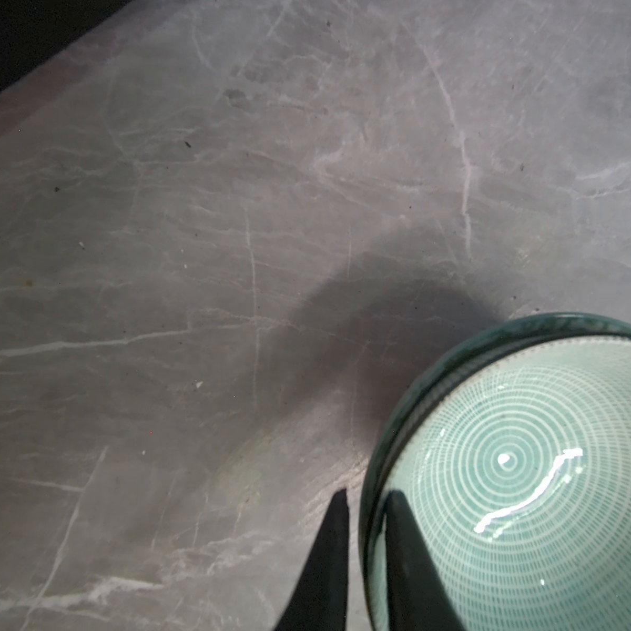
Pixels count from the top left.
- How far left or right should I steer the arm to line up with the pale mint green bowl at (586,480)? Use a full sentence.
- The TCP must translate sideways to align with the pale mint green bowl at (586,480), by 7.9 cm to the right.
- find the forward offset of the pale mint green bowl at (586,480) from the fingertips along the gripper's axis
Use a full sentence.
- The axial distance from the jaws to the pale mint green bowl at (586,480) is 2.4 cm.
